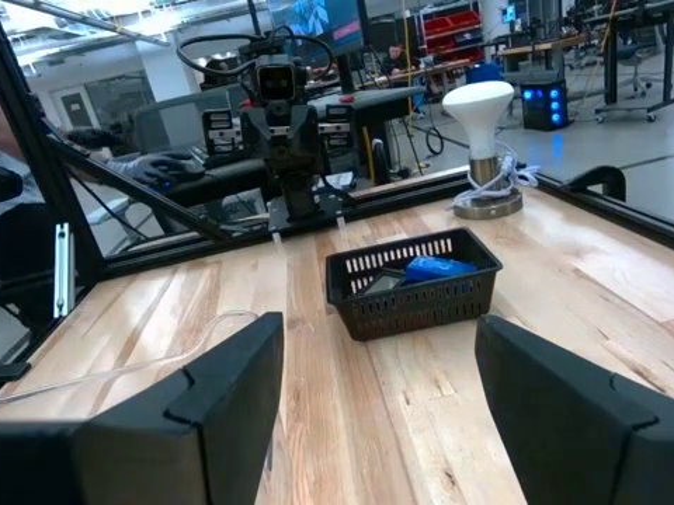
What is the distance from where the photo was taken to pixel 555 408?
0.242 feet

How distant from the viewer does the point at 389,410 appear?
33.7cm

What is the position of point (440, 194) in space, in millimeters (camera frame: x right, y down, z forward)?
(175, -99, 774)

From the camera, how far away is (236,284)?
62.2 centimetres

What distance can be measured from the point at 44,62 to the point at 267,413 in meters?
5.340

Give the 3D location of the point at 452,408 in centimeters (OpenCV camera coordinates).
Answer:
(8.3, 11.2, 32.5)

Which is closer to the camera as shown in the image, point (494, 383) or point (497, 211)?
point (494, 383)

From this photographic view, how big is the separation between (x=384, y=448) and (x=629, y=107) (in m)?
5.217

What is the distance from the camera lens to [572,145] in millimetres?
3998

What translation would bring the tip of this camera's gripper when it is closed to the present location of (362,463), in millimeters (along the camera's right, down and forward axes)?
(6, 119, 188)

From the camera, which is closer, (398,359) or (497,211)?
(398,359)

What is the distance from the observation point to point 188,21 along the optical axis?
177.99 inches

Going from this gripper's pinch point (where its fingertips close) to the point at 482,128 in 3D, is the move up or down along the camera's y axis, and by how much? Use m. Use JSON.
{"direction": "up", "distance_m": 0.189}

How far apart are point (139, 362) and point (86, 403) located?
0.216 ft

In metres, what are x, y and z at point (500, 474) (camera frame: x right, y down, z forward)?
(0.097, 0.132, 0.268)

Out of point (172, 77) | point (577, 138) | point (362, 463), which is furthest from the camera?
point (172, 77)

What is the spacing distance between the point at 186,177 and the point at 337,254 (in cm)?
71.9

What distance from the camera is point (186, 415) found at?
61mm

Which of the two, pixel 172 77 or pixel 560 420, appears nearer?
pixel 560 420

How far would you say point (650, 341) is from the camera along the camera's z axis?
343mm

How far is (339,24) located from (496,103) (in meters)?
0.596

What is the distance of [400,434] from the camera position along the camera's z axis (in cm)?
31.4

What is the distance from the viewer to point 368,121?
121.7 centimetres

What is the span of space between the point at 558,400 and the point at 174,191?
110.0 cm

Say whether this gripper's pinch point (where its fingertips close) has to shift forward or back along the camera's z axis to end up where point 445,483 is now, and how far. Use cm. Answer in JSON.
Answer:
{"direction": "forward", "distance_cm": 16.1}

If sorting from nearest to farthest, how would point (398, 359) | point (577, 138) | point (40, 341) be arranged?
1. point (398, 359)
2. point (40, 341)
3. point (577, 138)

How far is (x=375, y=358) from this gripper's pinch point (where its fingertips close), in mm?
303
